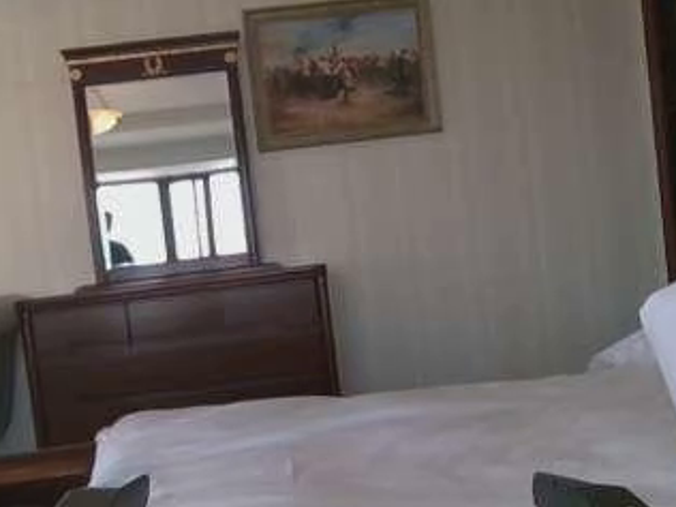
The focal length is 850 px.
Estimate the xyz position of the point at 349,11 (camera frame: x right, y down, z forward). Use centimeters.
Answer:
(4.7, -104.0, 371.2)

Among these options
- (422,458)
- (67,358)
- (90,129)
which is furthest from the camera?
(90,129)

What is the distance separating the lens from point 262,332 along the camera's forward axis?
316.6 cm

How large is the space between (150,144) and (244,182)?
1.406 ft

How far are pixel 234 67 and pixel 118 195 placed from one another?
0.731 metres

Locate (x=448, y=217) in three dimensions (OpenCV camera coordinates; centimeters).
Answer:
(48.0, -15.6, 375.7)

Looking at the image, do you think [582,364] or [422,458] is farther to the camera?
[582,364]

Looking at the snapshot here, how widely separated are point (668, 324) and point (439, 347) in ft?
9.894

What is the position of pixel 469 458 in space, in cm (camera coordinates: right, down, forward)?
(16.9, 26.6, 108.7)

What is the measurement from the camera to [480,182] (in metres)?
3.777

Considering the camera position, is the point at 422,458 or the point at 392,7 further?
the point at 392,7

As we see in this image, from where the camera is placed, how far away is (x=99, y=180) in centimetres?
353.7

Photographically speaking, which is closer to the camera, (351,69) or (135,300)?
(135,300)

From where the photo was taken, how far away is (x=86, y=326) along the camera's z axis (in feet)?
10.146

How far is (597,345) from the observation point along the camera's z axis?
381.9 centimetres

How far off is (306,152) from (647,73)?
155.8 cm

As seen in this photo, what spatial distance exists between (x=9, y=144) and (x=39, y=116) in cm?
17.3

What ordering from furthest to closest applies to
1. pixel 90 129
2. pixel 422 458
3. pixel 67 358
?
1. pixel 90 129
2. pixel 67 358
3. pixel 422 458

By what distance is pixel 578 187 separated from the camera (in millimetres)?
3827

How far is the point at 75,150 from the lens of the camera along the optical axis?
357.3cm

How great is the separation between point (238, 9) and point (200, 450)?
2.728m

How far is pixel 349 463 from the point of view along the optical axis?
1108 mm

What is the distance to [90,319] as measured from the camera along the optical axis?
309.4 centimetres
